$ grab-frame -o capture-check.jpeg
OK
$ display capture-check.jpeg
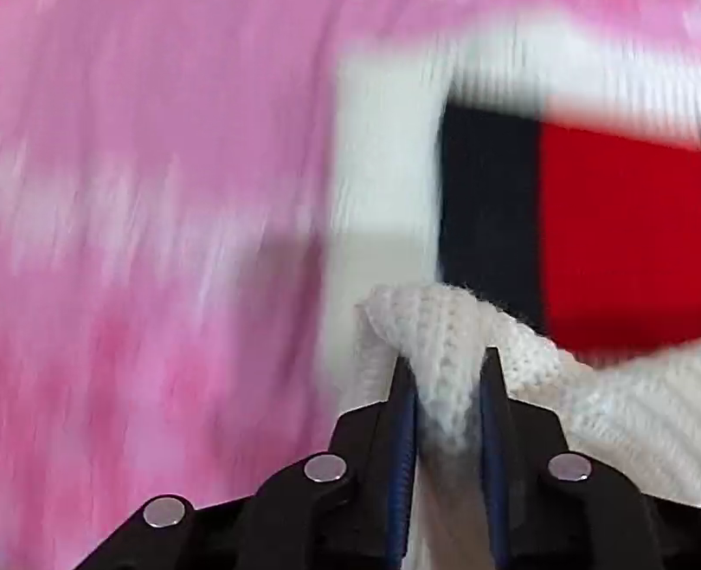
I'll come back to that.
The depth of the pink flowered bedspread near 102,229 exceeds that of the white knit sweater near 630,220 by 6.0 cm.
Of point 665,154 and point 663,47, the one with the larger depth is point 663,47.
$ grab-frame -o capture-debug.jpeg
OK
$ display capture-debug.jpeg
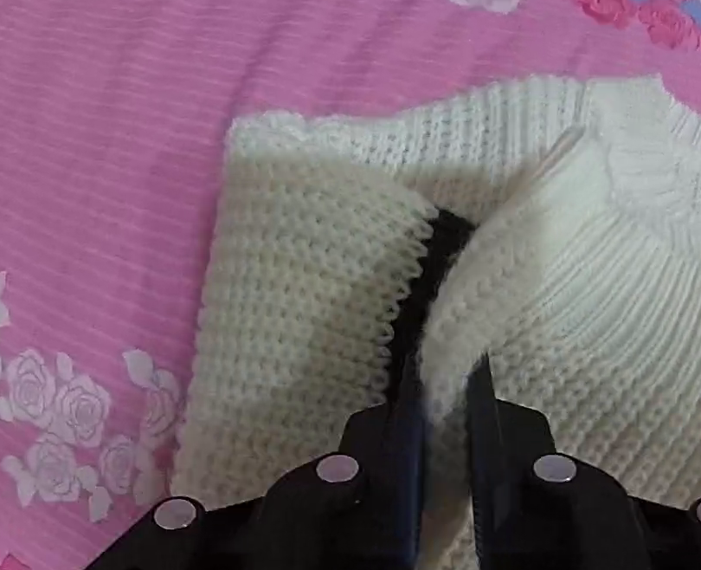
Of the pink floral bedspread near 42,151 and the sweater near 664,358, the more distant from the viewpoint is the pink floral bedspread.
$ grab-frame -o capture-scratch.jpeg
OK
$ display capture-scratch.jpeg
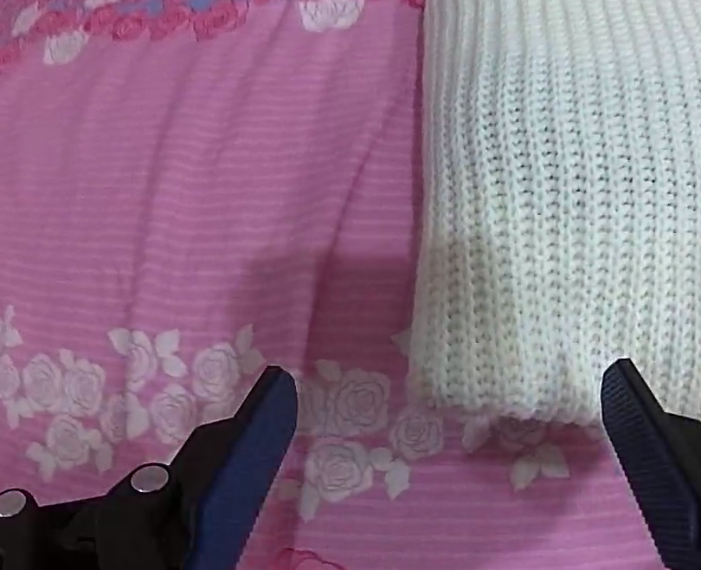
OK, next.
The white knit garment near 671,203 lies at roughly 14.5 cm from the camera.
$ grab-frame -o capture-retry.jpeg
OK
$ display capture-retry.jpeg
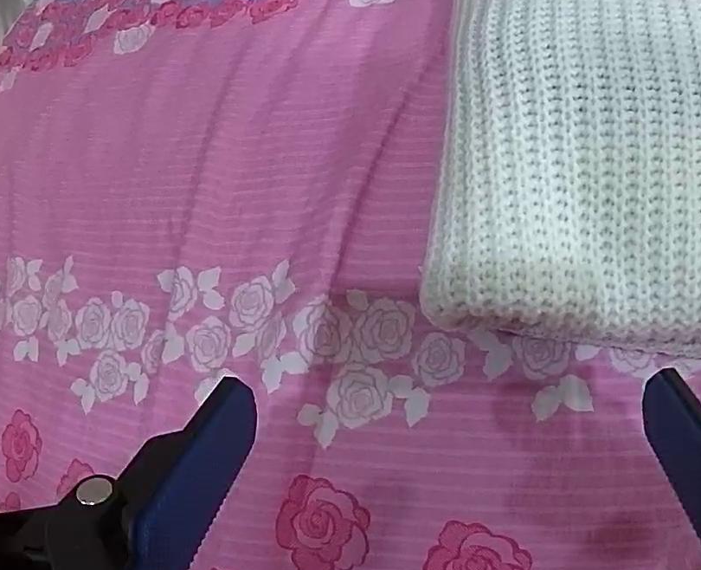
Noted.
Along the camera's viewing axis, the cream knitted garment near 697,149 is 13.6 cm out.
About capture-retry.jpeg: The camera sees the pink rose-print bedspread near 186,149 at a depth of 27.7 cm.
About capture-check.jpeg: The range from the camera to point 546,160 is 26.7 cm.
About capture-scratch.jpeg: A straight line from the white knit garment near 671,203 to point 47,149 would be 31.5 cm long.
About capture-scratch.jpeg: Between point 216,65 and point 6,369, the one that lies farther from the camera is point 216,65.
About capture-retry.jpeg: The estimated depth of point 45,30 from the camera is 43.1 cm.
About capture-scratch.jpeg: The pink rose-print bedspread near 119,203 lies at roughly 24.8 cm from the camera.
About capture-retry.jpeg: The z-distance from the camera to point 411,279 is 20.8 cm.
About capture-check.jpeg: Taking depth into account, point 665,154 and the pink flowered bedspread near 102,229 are 34.2 cm apart.
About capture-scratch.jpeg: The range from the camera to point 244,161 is 24.4 cm.
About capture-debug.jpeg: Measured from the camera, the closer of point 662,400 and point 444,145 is point 662,400.
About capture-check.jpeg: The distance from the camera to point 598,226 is 25.2 cm.
